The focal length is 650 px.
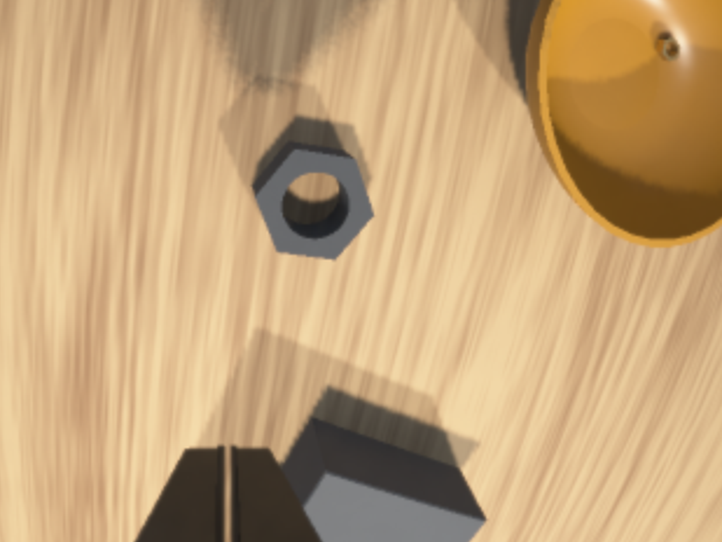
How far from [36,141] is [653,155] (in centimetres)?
25.7

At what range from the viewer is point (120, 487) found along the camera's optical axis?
0.277 metres

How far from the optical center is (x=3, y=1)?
0.198m

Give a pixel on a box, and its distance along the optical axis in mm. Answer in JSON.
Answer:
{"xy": [377, 519], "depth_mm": 261}

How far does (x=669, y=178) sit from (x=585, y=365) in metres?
0.101

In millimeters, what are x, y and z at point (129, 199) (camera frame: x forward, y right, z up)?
(235, -88, 28)

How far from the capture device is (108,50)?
0.704 feet

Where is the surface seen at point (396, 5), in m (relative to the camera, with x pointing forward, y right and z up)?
(0.233, 0.016, 0.100)

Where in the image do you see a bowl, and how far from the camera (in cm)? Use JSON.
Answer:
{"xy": [643, 106], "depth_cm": 26.4}

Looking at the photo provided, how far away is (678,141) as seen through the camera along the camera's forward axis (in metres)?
0.265

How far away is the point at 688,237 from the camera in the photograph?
23.8cm

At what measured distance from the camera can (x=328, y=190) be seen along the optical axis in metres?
0.251

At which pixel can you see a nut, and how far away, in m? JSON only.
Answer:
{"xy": [335, 223], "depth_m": 0.243}

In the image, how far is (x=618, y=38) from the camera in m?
0.252

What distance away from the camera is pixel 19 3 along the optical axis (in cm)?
20.0
